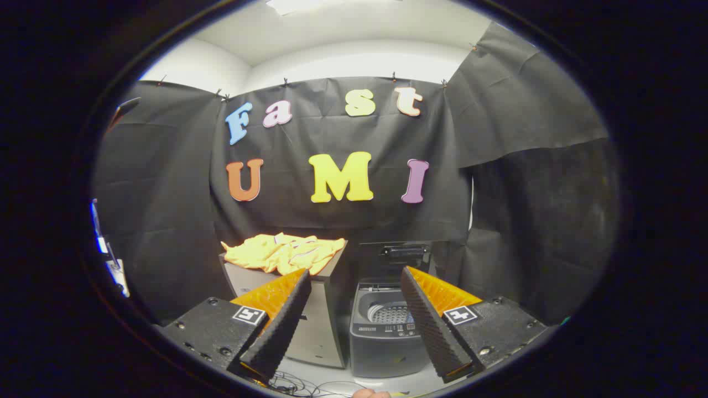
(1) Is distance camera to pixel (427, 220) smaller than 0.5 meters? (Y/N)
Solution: N
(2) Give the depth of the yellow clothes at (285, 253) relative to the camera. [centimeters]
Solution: Approximately 50.2 centimeters.
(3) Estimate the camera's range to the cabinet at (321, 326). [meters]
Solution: I'd estimate 0.429 meters.
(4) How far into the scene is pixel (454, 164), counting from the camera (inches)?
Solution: It's 37.5 inches away.
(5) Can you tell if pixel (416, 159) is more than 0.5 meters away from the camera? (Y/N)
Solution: Y
